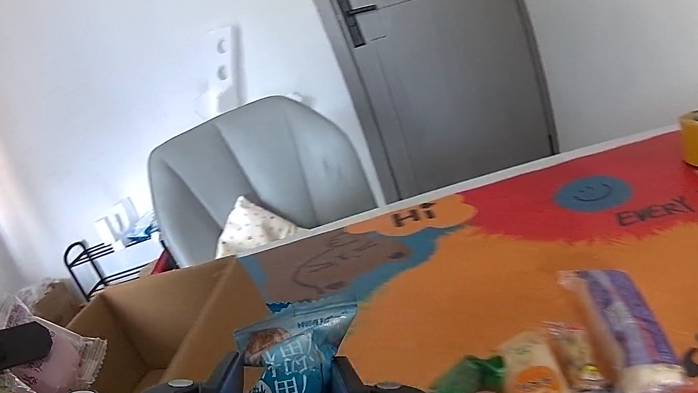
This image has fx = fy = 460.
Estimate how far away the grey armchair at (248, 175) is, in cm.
99.1
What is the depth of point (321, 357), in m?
0.13
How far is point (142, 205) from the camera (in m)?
2.23
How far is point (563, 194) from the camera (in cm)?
44.1
